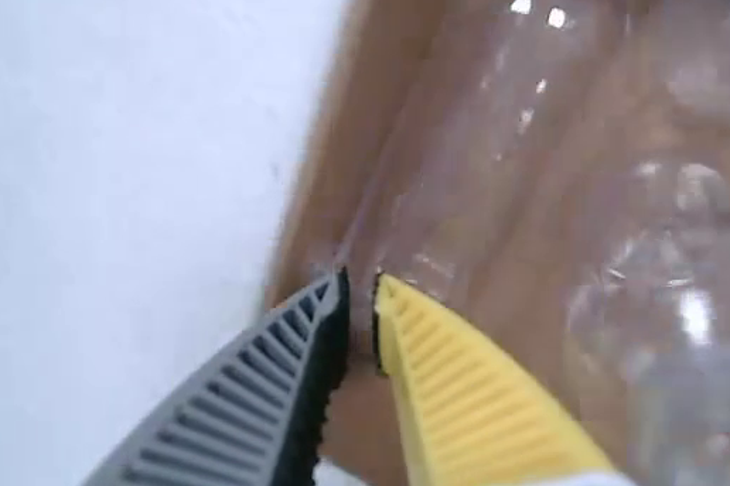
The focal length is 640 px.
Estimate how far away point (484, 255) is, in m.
0.189
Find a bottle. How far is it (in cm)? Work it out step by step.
Pixel: (534, 36)
Opposite edges: (433, 56), (560, 130)
Size in pixels = √((560 - 433)² + (130 - 56)²) = 147 px
Real size ≈ 4.2 cm
Distance = focal length × real size / size in pixels = 640 × 4.2 / 147 = 18.3 cm
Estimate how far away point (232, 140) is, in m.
0.210
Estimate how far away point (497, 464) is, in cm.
8.8
